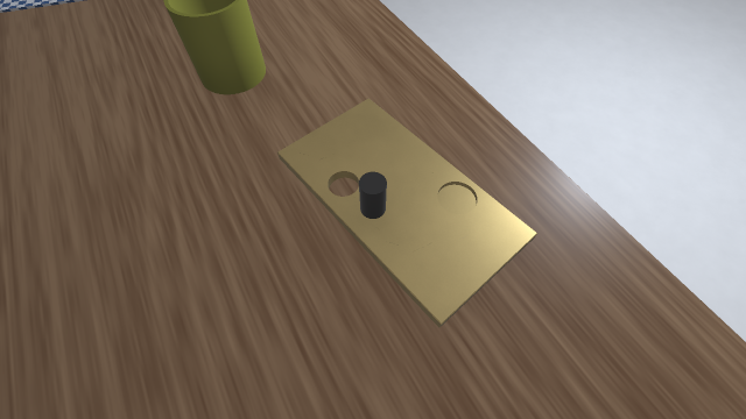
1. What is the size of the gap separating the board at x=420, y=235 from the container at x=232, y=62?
9 cm.
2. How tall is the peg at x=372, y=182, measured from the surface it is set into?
3 cm.
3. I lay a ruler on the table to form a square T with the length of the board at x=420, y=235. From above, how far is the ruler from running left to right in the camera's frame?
40 degrees.
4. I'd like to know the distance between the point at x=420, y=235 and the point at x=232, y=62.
21 cm.
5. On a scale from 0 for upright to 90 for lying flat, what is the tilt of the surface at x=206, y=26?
0 degrees.
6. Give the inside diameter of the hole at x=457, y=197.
3 cm.
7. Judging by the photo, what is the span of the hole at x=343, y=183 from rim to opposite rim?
2 cm.
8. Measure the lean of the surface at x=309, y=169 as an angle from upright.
90 degrees.
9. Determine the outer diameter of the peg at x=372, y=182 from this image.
2 cm.
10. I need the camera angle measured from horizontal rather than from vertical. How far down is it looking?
58 degrees.
